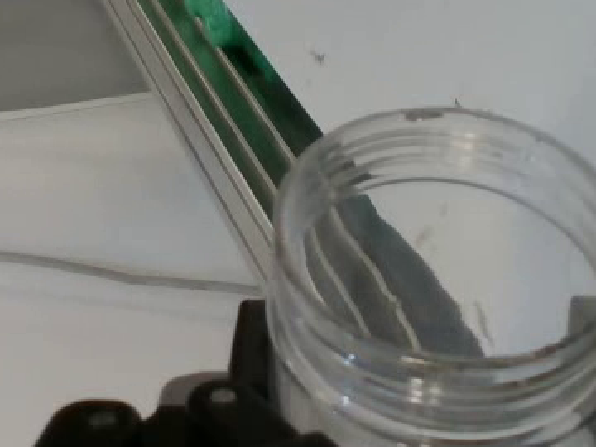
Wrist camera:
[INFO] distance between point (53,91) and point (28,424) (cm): 36
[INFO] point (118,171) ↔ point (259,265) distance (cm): 17
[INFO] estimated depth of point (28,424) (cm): 63
